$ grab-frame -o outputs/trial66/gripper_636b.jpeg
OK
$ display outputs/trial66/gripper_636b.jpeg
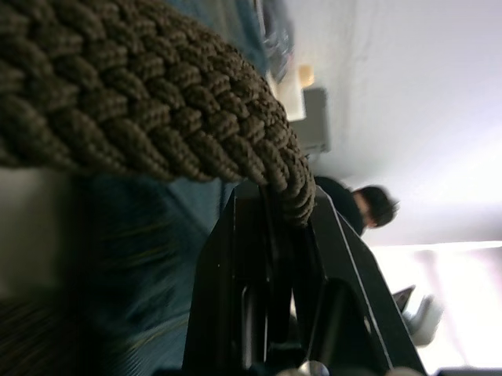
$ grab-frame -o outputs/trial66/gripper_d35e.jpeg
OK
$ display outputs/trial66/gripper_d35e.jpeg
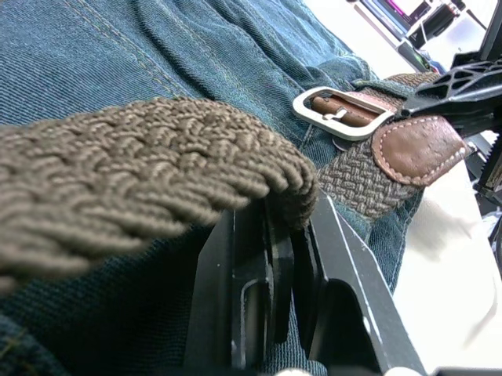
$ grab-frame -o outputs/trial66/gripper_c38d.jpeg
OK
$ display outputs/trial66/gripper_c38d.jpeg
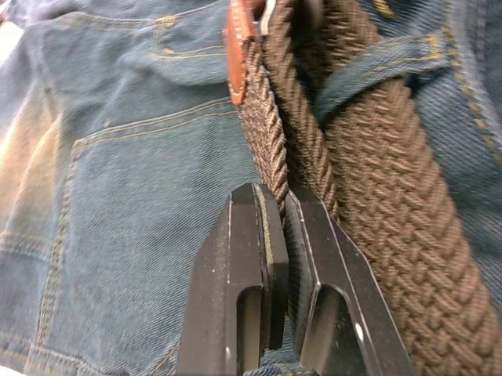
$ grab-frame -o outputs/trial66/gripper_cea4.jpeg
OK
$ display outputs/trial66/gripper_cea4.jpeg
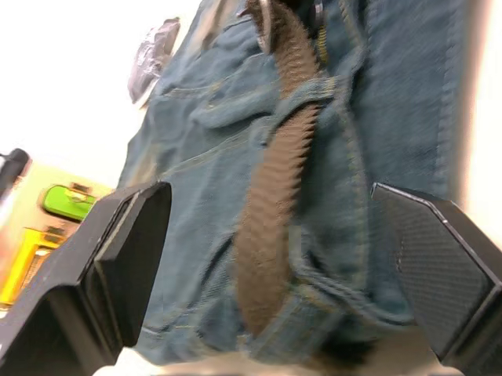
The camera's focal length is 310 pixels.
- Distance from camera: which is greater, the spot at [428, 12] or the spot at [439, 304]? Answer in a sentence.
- The farther one is the spot at [428, 12].
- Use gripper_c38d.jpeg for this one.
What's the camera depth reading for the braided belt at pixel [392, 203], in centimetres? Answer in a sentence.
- Its depth is about 8.4cm.
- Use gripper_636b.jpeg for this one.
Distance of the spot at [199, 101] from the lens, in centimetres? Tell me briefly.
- Estimated at 5.8cm.
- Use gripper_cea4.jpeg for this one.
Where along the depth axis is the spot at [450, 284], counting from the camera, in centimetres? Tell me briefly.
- About 6.8cm from the camera.
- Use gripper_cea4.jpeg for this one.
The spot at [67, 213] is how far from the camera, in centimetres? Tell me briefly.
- 55.7cm from the camera.
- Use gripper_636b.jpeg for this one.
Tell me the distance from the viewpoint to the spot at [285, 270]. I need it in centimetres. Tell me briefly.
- 6.5cm from the camera.
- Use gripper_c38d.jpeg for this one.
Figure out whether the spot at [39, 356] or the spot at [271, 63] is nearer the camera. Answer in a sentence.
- The spot at [271, 63] is nearer.
